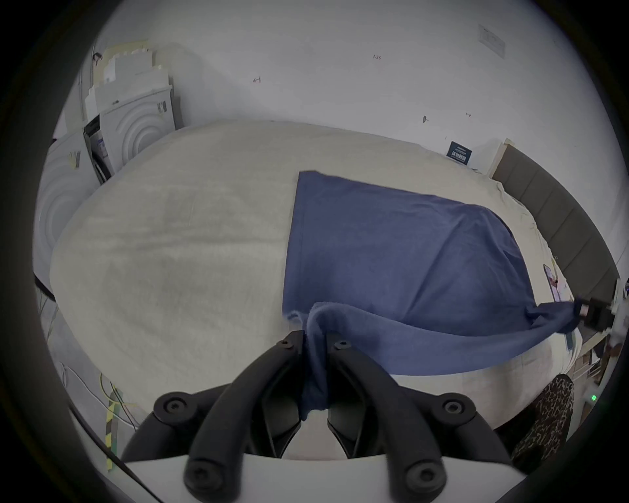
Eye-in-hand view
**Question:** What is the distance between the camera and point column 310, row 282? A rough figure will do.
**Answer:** 0.24 metres

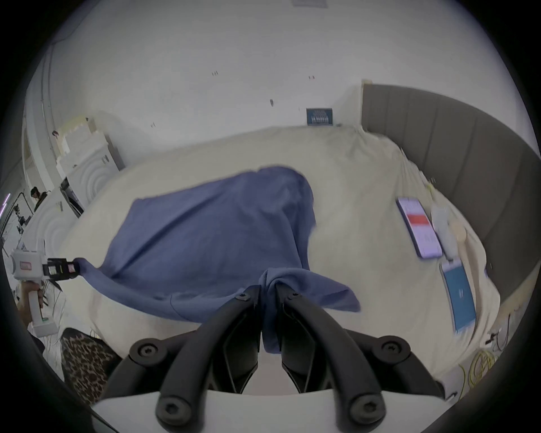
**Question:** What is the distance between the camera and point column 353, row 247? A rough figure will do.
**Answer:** 0.27 metres

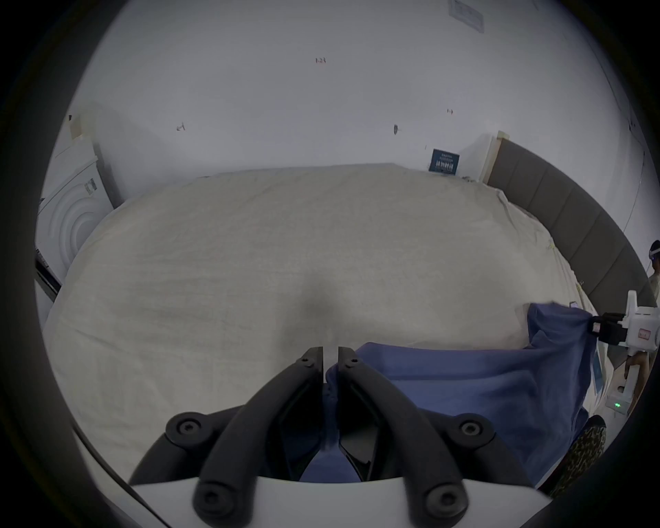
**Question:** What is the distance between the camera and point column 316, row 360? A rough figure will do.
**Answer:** 0.09 metres

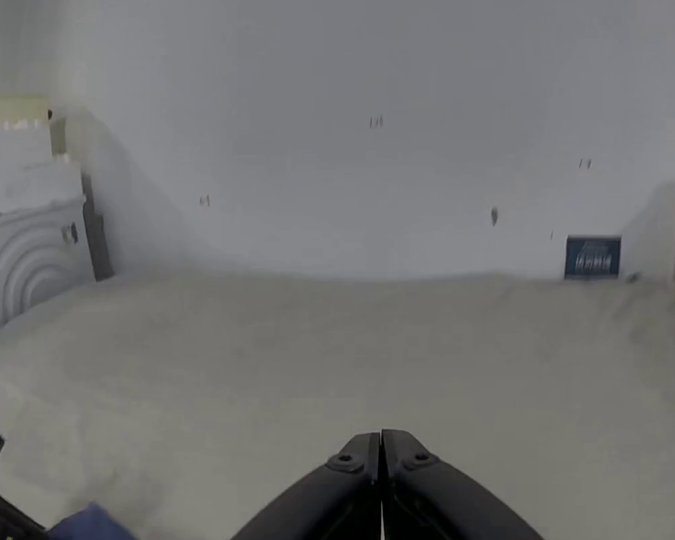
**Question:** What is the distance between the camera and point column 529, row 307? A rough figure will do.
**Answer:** 0.78 metres

